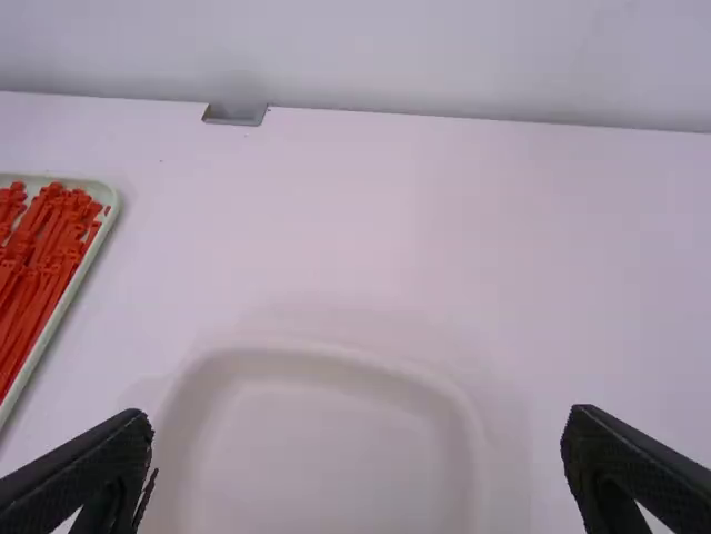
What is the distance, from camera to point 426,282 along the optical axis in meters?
0.335

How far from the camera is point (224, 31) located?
0.416m

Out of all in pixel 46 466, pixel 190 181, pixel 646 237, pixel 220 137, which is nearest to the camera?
pixel 46 466

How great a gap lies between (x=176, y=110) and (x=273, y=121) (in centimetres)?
11.1

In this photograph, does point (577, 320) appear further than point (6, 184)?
No

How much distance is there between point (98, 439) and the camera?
7.7cm

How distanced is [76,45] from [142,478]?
0.521 m

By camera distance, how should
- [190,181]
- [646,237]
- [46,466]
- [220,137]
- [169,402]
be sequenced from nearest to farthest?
[46,466] → [169,402] → [646,237] → [190,181] → [220,137]

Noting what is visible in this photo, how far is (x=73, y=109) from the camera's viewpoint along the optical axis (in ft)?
1.539

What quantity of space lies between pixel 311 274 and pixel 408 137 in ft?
0.571

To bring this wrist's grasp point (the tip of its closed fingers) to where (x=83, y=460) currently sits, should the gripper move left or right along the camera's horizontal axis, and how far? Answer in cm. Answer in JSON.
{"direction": "left", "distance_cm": 4.7}

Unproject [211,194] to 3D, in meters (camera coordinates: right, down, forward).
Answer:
(-0.131, -0.071, 0.394)

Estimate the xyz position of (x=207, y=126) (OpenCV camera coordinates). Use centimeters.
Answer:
(-15.3, -14.9, 44.3)

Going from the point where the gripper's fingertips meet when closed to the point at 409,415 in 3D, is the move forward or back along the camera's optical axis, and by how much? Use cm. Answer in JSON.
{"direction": "forward", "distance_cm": 18.3}

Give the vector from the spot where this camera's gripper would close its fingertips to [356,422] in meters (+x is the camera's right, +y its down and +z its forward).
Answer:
(-0.001, 0.061, 0.185)

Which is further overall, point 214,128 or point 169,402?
point 214,128

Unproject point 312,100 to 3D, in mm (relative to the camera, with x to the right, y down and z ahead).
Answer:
(-47, -183, 465)

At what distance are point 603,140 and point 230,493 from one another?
0.426m

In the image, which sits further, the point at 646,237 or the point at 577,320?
the point at 646,237

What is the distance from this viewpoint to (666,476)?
65 millimetres

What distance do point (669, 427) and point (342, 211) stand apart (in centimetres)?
27.7

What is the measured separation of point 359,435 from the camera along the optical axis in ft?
0.904

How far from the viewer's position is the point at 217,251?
0.360m

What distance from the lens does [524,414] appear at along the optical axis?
0.280m

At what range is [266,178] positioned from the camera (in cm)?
40.0

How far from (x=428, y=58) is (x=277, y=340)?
0.301m

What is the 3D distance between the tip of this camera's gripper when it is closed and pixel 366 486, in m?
0.190
